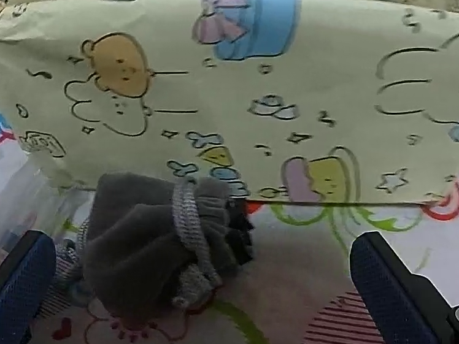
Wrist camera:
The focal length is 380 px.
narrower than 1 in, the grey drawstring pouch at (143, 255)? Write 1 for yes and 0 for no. 0
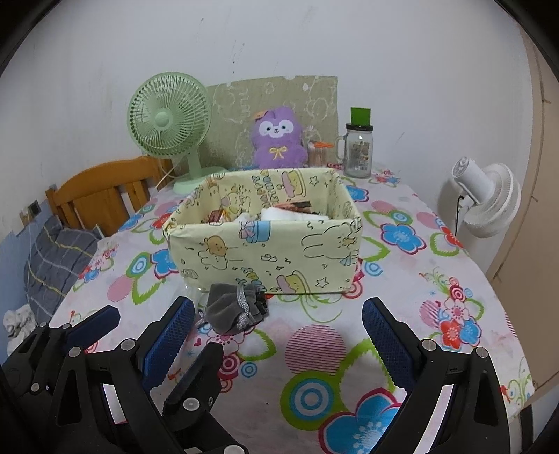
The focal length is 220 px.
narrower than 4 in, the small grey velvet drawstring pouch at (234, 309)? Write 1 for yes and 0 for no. 1
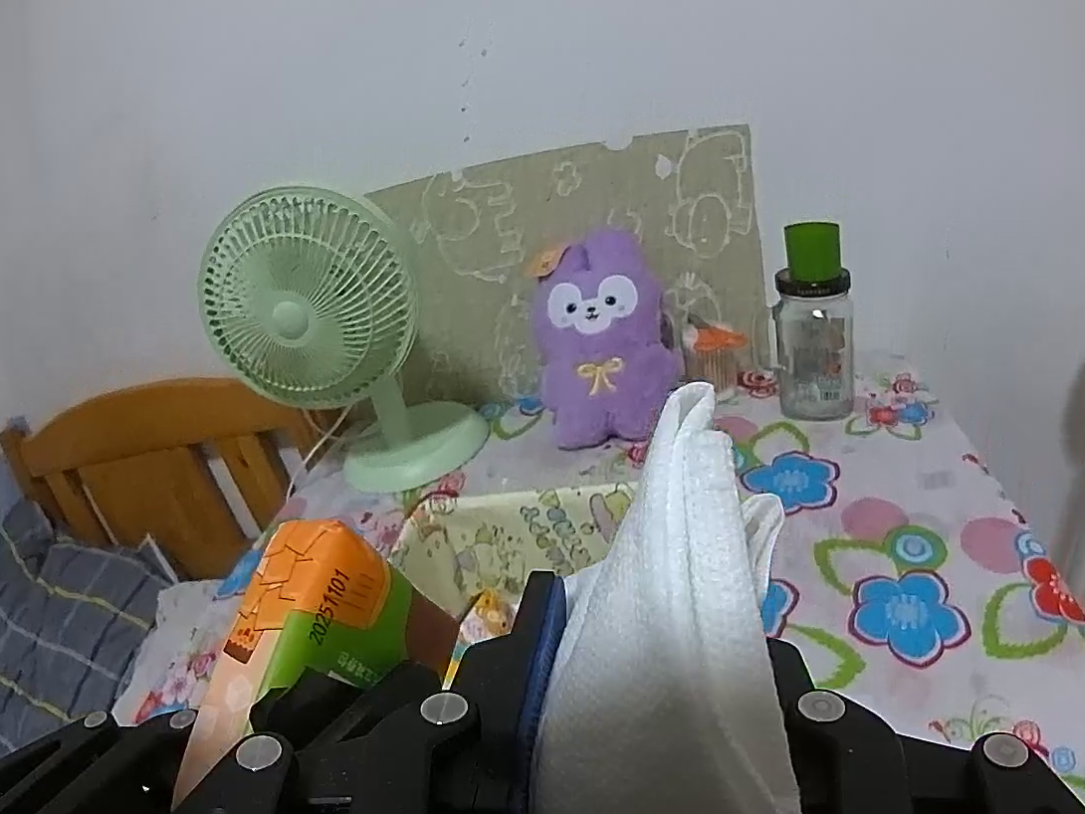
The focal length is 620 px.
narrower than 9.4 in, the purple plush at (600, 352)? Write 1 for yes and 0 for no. 1
